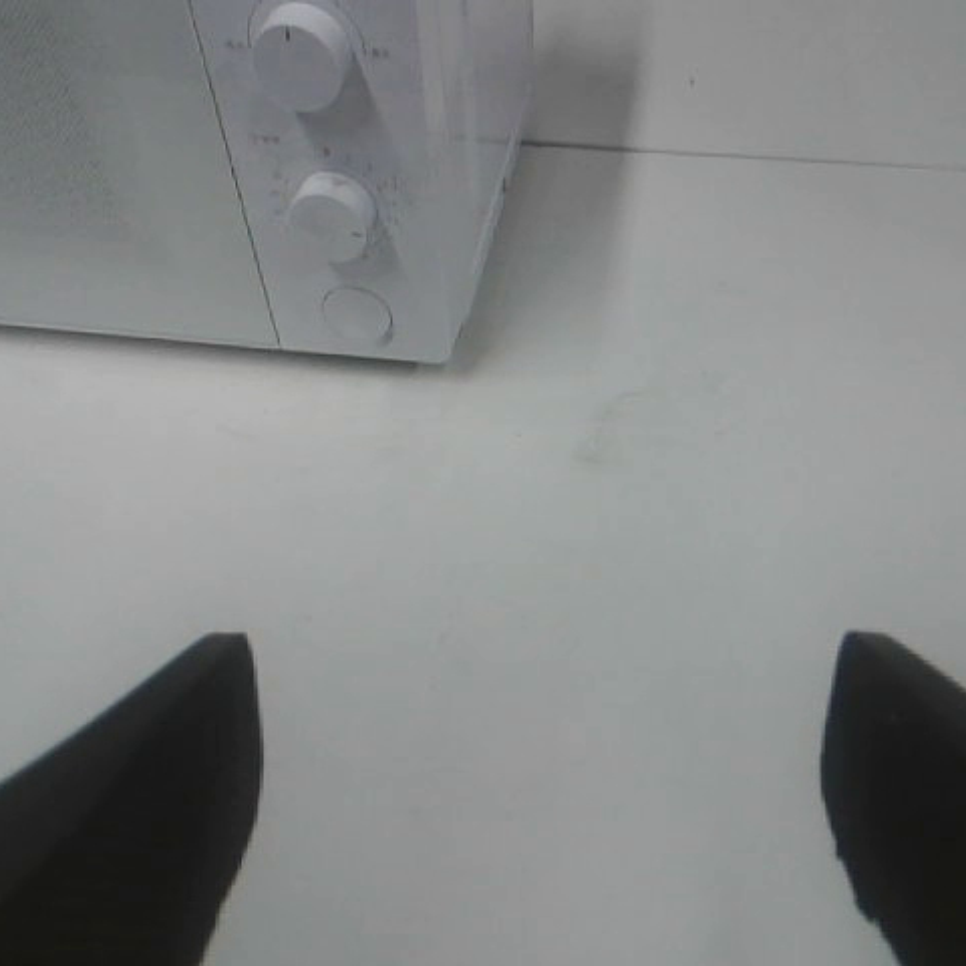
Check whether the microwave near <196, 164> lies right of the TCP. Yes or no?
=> No
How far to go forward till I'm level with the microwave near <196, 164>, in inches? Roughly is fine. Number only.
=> 15
